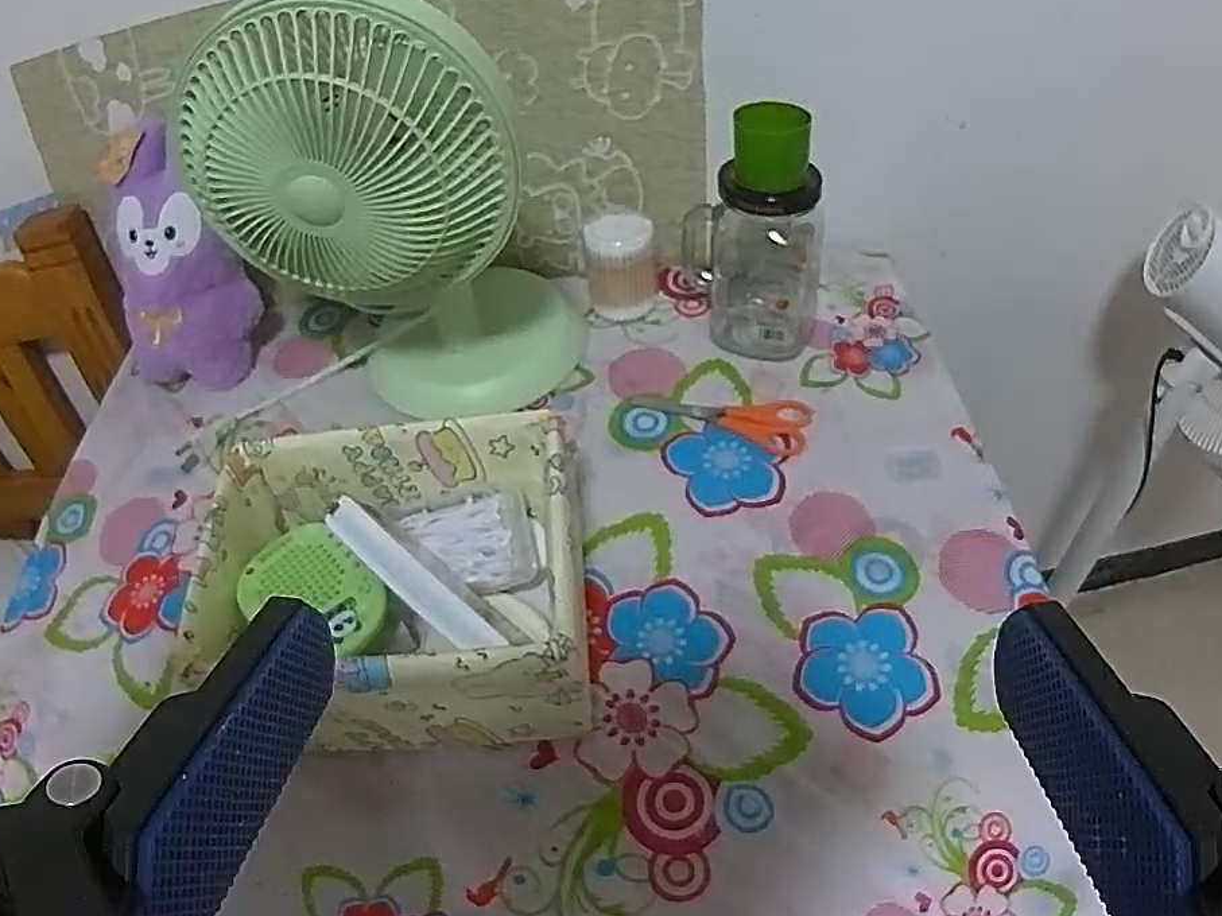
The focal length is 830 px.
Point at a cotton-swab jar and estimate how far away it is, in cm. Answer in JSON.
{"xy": [619, 268], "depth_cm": 63.2}
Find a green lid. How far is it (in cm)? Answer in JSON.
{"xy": [772, 148], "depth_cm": 51.7}
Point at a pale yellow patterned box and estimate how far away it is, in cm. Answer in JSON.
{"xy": [454, 713], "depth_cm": 36.5}
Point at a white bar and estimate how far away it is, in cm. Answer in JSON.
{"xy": [421, 571], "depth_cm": 38.6}
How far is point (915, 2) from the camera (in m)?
0.593
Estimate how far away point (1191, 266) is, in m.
0.603
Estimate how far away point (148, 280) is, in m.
0.567
